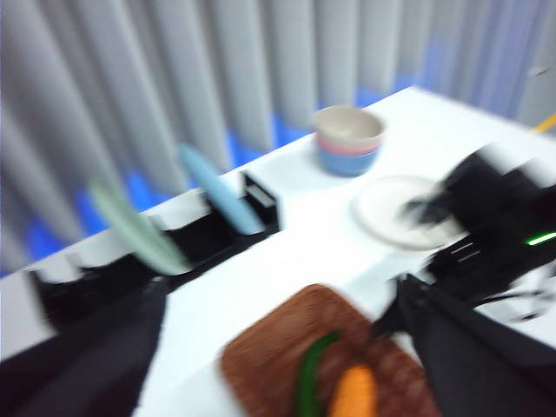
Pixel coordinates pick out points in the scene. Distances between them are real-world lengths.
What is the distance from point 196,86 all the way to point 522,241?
0.62m

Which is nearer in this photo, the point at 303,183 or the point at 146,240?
the point at 146,240

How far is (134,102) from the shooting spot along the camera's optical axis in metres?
0.71

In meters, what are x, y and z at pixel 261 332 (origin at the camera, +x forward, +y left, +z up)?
(0.530, 0.030, -0.166)

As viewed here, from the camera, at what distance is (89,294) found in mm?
645

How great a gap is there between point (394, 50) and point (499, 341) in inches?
41.49

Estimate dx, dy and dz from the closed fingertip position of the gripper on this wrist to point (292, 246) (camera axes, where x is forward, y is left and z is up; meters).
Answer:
(0.595, -0.014, -0.042)

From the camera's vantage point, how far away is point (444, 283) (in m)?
0.37

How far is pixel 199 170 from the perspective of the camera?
60.3 centimetres

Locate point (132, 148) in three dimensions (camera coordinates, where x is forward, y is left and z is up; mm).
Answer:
(784, 301, 119)

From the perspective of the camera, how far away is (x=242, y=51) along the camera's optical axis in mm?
781

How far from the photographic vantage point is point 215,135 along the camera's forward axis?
0.84 m

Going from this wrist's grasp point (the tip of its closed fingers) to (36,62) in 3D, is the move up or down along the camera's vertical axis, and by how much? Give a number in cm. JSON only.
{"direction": "up", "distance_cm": 24.4}

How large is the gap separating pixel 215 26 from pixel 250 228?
389 mm

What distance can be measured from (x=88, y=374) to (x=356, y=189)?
30.93 inches

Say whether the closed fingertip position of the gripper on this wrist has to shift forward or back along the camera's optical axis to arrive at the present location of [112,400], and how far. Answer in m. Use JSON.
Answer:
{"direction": "back", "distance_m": 0.036}

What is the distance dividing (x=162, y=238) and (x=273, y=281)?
7.83 inches

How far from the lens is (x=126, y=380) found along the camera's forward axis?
4.07 inches

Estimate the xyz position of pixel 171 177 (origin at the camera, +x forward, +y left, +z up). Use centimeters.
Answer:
(83.1, 23.8, 6.6)

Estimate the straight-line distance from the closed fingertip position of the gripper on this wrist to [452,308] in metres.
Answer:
0.05

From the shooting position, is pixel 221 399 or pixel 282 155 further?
pixel 282 155

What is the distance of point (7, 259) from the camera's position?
2.324 ft

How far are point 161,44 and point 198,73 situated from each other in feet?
0.26

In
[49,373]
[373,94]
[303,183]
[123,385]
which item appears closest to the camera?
[49,373]

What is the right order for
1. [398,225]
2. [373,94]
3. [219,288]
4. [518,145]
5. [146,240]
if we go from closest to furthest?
[146,240] < [219,288] < [398,225] < [518,145] < [373,94]

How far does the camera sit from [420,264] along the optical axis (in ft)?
2.22

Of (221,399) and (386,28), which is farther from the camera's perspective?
(386,28)
